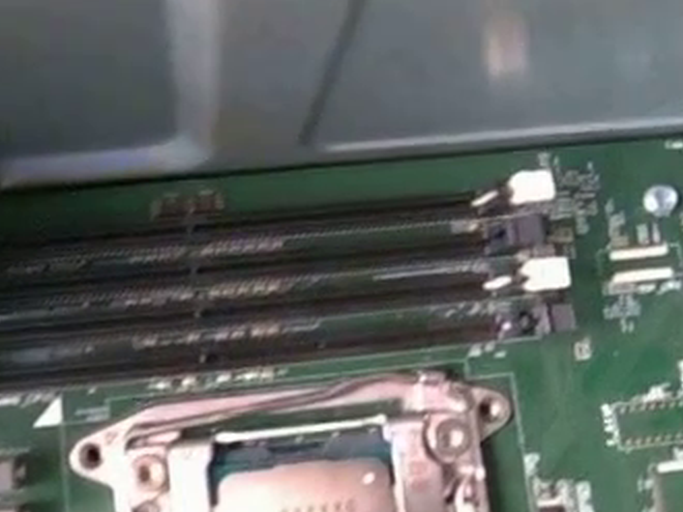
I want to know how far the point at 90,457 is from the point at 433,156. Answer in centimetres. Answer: 11 cm
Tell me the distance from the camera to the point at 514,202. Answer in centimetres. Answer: 20 cm
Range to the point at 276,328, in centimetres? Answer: 19 cm
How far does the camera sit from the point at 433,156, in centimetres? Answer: 21 cm
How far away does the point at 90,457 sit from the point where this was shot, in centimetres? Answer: 19 cm
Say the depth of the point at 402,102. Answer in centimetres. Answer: 17 cm
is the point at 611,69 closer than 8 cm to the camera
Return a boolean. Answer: false
